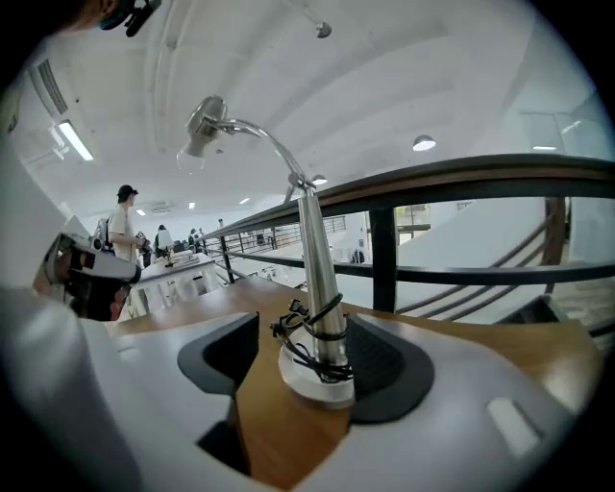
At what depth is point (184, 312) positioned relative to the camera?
350 millimetres

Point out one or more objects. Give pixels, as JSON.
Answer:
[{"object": "metal pole", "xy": [314, 258]}]

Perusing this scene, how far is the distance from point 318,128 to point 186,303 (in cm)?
461.7

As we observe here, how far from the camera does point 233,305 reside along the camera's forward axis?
0.39m

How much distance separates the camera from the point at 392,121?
2.89m

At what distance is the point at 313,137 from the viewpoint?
381.5cm

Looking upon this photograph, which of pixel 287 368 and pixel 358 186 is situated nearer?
pixel 287 368

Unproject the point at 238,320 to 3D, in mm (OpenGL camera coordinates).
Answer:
(-37, -43, -72)

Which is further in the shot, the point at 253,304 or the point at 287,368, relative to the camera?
the point at 253,304

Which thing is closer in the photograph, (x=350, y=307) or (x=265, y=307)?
(x=350, y=307)

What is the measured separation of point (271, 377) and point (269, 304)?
22.4 cm

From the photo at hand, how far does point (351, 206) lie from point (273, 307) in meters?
0.33

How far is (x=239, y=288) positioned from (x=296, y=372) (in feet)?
1.37

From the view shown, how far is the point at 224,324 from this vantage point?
62 millimetres

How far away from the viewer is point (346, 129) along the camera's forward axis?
346.4 centimetres

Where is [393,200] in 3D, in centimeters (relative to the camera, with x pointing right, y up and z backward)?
(18.8, 9.2, -27.6)

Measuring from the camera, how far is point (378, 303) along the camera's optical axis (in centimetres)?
35.1

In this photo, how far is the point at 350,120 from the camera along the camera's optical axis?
311.6cm
